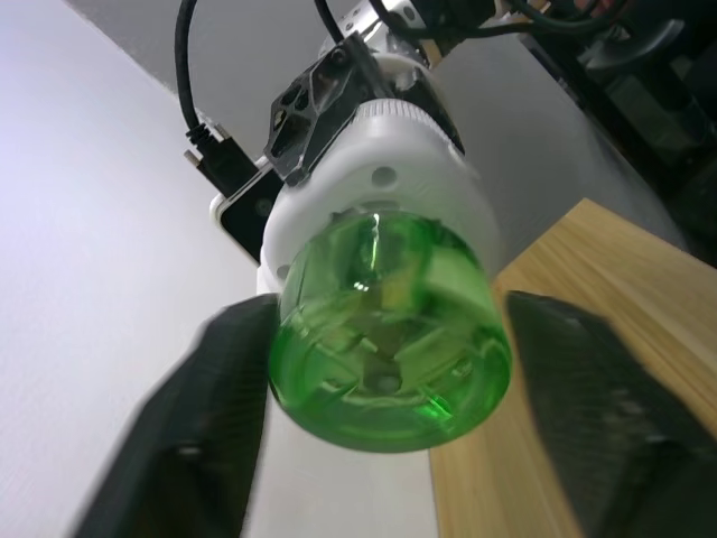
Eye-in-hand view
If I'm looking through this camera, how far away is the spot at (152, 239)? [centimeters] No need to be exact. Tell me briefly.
51 cm.

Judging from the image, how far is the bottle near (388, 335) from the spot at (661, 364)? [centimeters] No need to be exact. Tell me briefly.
Around 36 cm, point to point.

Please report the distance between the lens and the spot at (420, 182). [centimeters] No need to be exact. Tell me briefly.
About 10 cm.

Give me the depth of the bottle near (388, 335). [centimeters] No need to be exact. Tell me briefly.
8 cm.

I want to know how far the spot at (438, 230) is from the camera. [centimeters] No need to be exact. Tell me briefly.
Somewhere near 10 cm.

